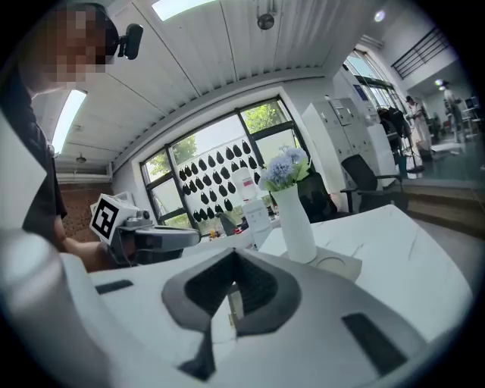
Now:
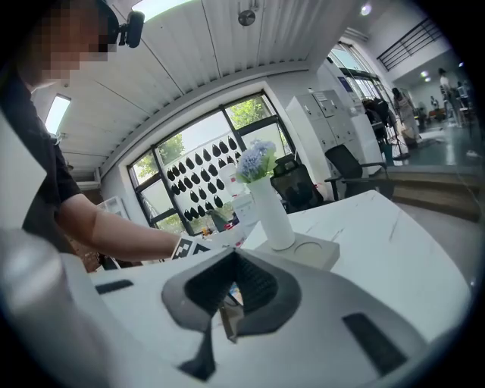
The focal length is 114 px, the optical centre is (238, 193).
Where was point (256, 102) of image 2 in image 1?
[270, 107]
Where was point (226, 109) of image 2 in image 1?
[242, 113]
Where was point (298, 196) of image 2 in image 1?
[311, 205]
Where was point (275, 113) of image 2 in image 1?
[290, 119]
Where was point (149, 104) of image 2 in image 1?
[165, 103]
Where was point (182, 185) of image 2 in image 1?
[193, 185]
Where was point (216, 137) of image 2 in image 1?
[230, 140]
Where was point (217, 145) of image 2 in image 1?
[231, 148]
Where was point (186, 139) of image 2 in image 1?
[199, 141]
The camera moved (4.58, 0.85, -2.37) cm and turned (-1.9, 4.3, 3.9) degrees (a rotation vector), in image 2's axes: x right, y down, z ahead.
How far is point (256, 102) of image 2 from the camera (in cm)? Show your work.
Match in image 1: (270, 107)
Lens distortion: too large to triangulate
Depth by eye: about 202.8 cm
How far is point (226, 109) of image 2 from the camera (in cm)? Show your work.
Match in image 1: (242, 113)
Lens distortion: too large to triangulate
Depth by eye: about 204.7 cm
